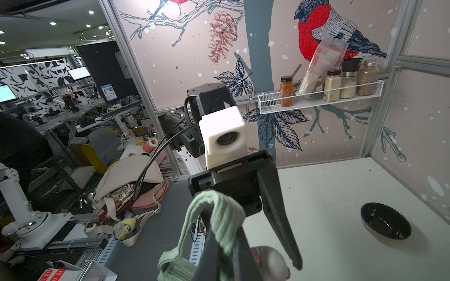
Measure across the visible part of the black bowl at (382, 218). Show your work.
Actual span: about 8.8 cm
Edges: (379, 233), (392, 208)
Apparent span = sqrt((392 - 379)^2 + (233 - 208)^2) = 28 px
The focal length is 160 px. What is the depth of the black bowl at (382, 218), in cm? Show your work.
Distance from the camera = focal length * actual span / apparent span = 160 * 8.8 / 28 = 50.3 cm
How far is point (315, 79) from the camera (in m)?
0.588
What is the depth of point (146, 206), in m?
0.748
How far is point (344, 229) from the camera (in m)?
0.542
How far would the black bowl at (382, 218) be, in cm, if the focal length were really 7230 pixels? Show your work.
Distance from the camera = focal length * actual span / apparent span = 7230 * 8.8 / 28 = 2272.3 cm
